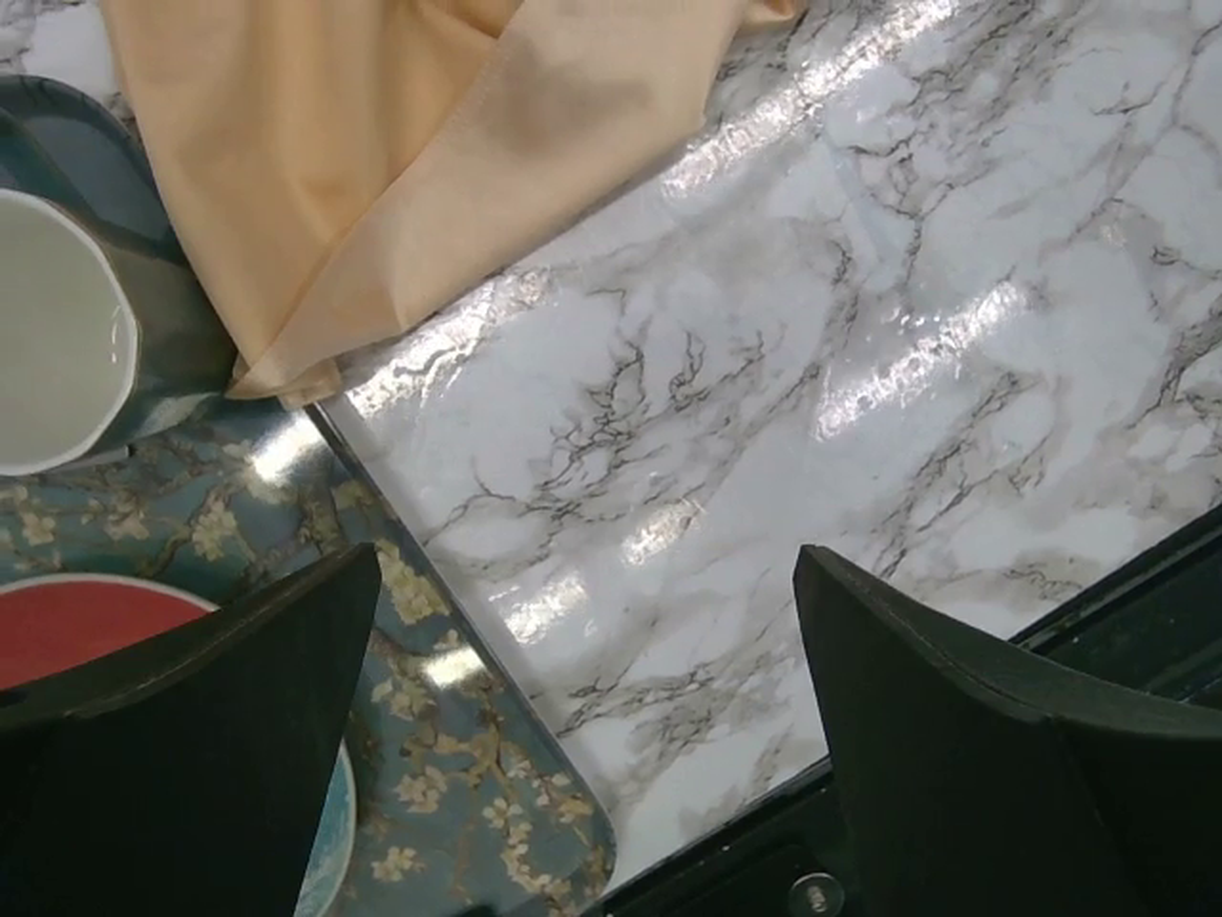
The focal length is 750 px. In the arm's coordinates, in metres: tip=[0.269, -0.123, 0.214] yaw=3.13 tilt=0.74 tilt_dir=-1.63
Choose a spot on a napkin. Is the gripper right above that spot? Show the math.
Napkin: pixel (358, 157)
Spot straight below the gripper: (583, 451)
Offset right in the picture ≈ -0.091 m
Offset up in the picture ≈ 0.124 m
Picture right, in the arm's axes = (cos(yaw), sin(yaw)) = (cos(3.13), sin(3.13)) = (-1.000, 0.012)
Picture up, in the arm's axes = (-sin(yaw), cos(yaw)) = (-0.012, -1.000)
Move = offset right × picture right + offset up × picture up = -0.091 × (-1.000, 0.012) + 0.124 × (-0.012, -1.000) = (0.090, -0.125) m
Goal = tip + move = (0.269, -0.123) + (0.090, -0.125) = (0.359, -0.248) m
Length of the move = √(0.090² + (-0.125)²) = 0.154 m
Lined up (within 0.02 m)? 0.154 ≥ 0.02, so no
